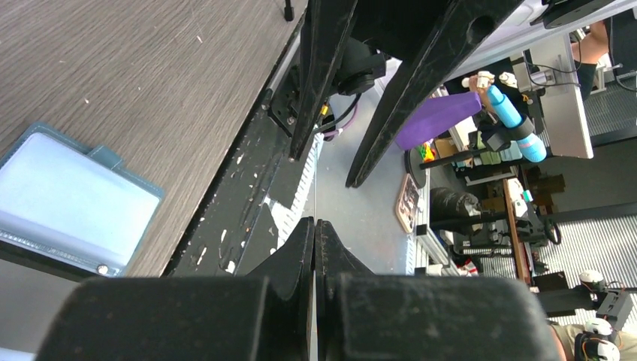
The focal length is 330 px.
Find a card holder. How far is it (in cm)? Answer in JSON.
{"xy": [78, 206], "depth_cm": 22.8}
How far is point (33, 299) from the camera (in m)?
0.202
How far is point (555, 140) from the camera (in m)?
0.911
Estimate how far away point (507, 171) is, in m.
4.632
